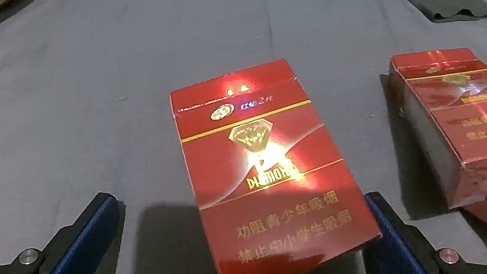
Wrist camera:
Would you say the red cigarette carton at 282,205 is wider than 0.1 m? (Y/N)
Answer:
N
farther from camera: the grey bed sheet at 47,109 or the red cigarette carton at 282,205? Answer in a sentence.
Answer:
Between the grey bed sheet at 47,109 and the red cigarette carton at 282,205, the object deeper in the scene is the grey bed sheet.
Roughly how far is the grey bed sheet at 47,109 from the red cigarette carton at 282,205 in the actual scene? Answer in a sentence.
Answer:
The grey bed sheet at 47,109 and the red cigarette carton at 282,205 sit about 0.139 m from each other.
